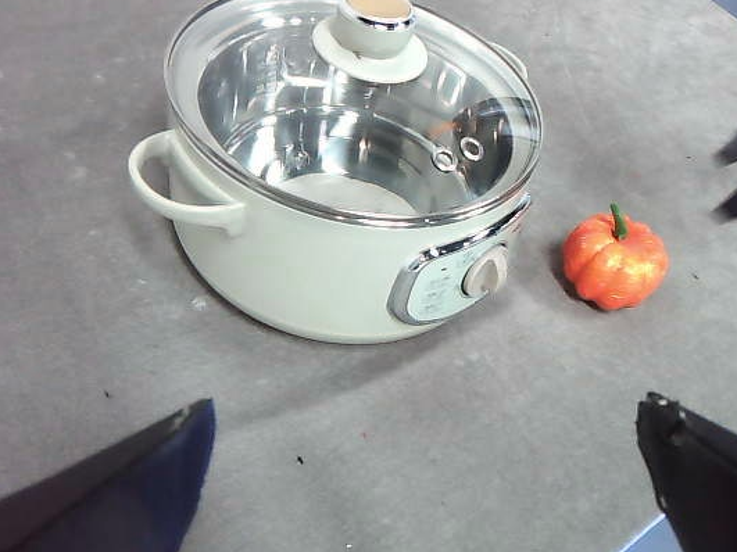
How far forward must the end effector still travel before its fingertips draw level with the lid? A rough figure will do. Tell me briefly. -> 41 centimeters from the fingertips.
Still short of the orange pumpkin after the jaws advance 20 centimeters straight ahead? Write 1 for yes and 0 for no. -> 1
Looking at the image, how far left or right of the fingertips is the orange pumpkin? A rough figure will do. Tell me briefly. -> Around 15 centimeters right.
